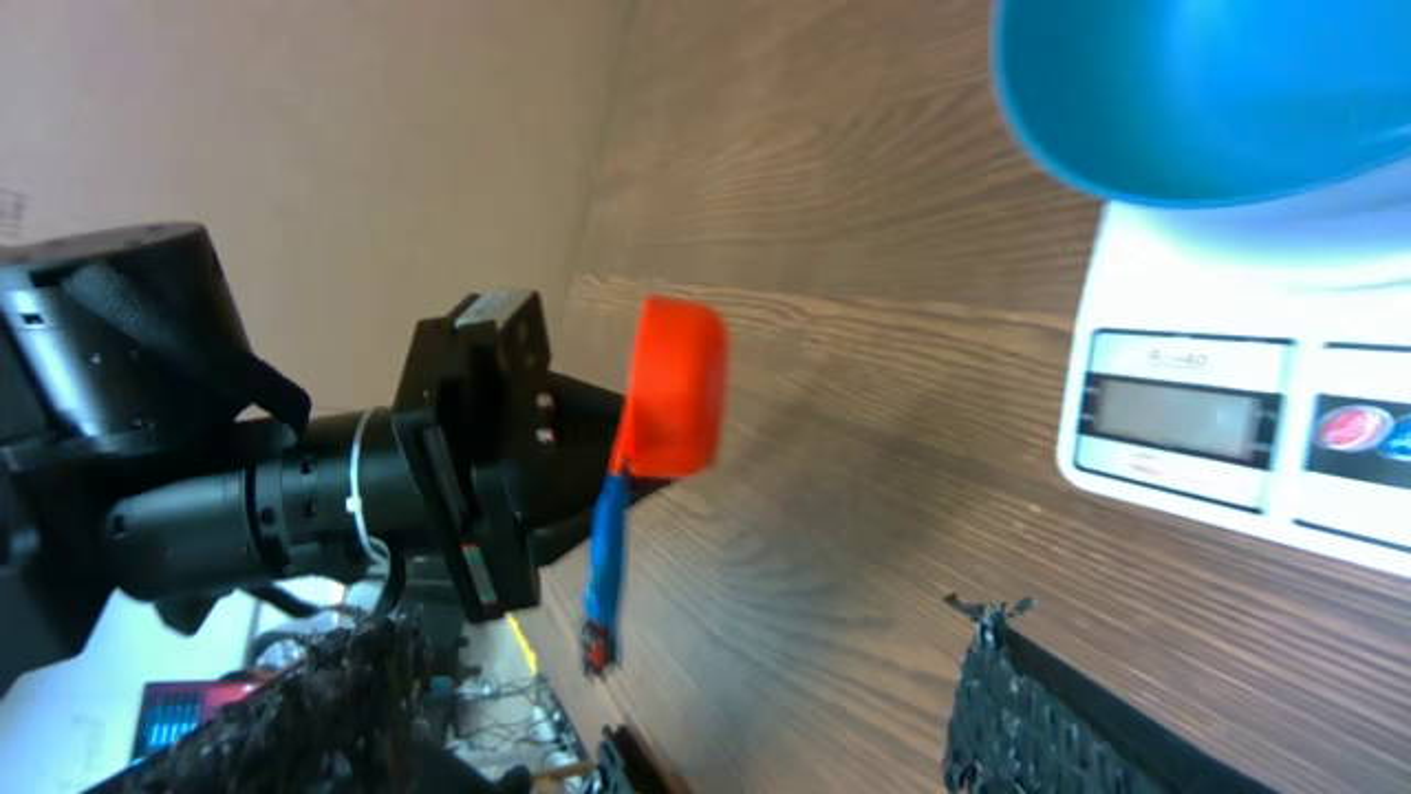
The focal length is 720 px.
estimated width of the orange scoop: 3.2 centimetres
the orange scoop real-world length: 5.8 centimetres
